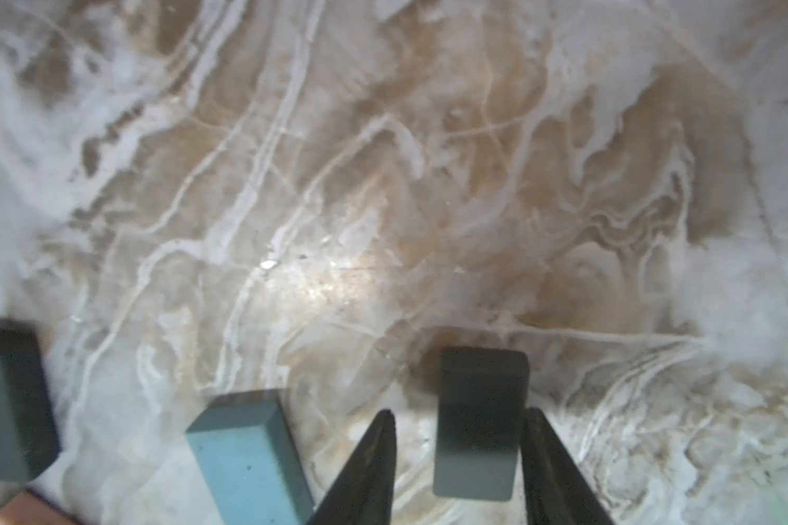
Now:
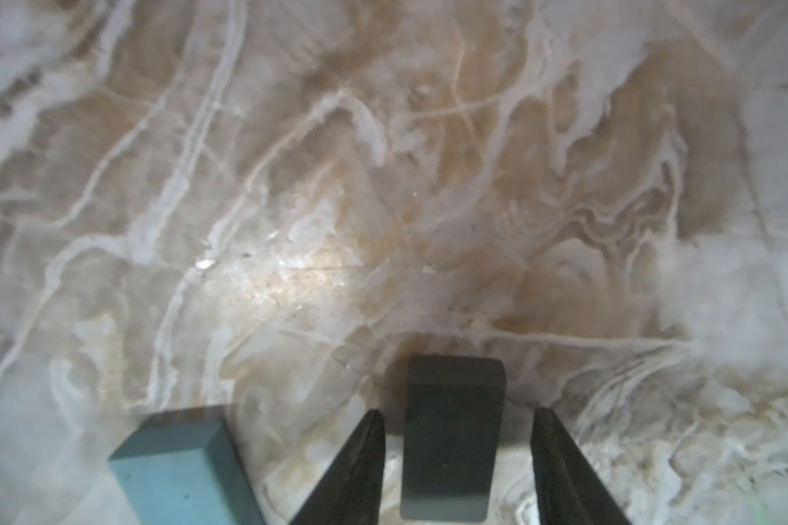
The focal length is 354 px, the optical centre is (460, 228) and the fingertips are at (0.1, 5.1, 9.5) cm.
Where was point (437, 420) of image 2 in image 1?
[466, 406]
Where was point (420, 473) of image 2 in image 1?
[451, 454]
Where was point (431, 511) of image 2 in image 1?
[462, 489]
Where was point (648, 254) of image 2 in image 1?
[660, 256]
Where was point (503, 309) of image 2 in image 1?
[527, 305]
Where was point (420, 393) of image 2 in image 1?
[451, 382]
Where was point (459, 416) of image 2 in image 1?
[485, 403]
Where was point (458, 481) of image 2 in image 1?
[485, 461]
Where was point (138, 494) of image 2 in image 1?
[208, 464]
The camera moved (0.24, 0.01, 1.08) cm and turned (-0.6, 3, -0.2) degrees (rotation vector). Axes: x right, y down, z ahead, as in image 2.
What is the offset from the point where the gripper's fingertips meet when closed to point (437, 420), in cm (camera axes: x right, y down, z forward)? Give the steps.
In image 1: (466, 406)
Lens distortion: small
With the camera's turn undone = (466, 406) rotated by (0.6, -3, 0.2) degrees = (447, 401)
Parallax in y = 401 − 420 = -19 px
Pixels from centre = 401 − 228 = 173 px
Depth = (focal length × move down − pixels from centre × move ahead) / parallax = (354 × 0.01 − 173 × 1.08) / (-19) = (3.54 − 186.84) / (-19) = -183.3 / (-19) = 9.6 cm
Right of the camera ≈ -0.6 cm
Down from the camera ≈ 4.9 cm
From the fingertips = (right, down, depth) − fingertips = (-0.6, 4.9, 9.6) − (0.1, 5.1, 9.5) = (-0.7, -0.2, 0.1) cm
Would the fingertips close on that exact spot? yes
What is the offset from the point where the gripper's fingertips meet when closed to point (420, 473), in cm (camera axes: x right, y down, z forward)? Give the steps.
In image 1: (451, 454)
Lens distortion: small
With the camera's turn undone = (451, 454) rotated by (0.6, -3, 0.2) degrees = (432, 449)
Parallax in y = 449 − 473 = -24 px
Pixels from centre = 449 − 228 = 221 px
Depth = (focal length × move down − pixels from centre × move ahead) / parallax = (354 × 0.01 − 221 × 1.08) / (-24) = (3.54 − 238.68) / (-24) = -235.14 / (-24) = 9.8 cm
Right of the camera ≈ -1.1 cm
Down from the camera ≈ 6.4 cm
From the fingertips = (right, down, depth) − fingertips = (-1.1, 6.4, 9.8) − (0.1, 5.1, 9.5) = (-1.2, 1.3, 0.3) cm
Would the fingertips close on that exact spot? maybe
